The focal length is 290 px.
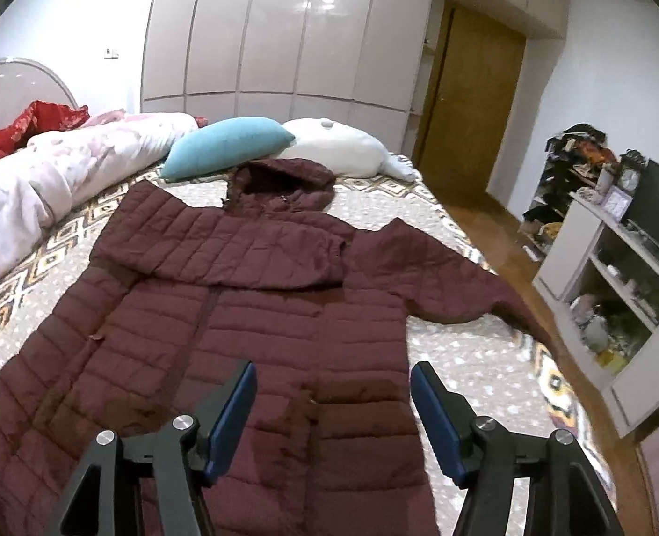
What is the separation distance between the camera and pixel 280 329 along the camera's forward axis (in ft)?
1.051

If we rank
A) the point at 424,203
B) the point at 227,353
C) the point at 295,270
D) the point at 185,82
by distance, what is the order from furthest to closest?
the point at 185,82, the point at 424,203, the point at 295,270, the point at 227,353

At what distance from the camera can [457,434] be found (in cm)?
6.7

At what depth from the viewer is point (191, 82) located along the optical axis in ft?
5.401

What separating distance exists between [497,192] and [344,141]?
260.8 cm

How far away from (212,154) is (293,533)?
88.4 cm

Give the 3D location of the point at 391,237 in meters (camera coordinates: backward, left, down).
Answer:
(-0.445, -0.097, -0.049)

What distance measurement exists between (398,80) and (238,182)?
5.922 feet

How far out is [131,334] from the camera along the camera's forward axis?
0.279 m

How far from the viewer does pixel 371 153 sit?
35.01 inches

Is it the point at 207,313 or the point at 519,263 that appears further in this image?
the point at 519,263

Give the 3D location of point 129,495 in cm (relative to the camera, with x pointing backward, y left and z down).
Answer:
(-4.7, 5.8, 6.3)

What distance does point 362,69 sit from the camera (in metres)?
1.680

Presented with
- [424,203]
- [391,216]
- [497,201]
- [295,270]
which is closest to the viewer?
[295,270]

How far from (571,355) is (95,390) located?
180.0 centimetres

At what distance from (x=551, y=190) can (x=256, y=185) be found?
2100 mm

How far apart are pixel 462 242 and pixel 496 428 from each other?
0.657 m

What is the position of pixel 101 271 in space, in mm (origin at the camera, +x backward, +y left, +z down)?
(-328, 339, -2)

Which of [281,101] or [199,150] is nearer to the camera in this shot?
[199,150]

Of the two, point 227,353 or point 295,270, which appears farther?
point 295,270

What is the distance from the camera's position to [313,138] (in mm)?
847

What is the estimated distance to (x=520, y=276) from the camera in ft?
5.536

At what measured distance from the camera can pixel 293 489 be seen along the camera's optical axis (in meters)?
0.177
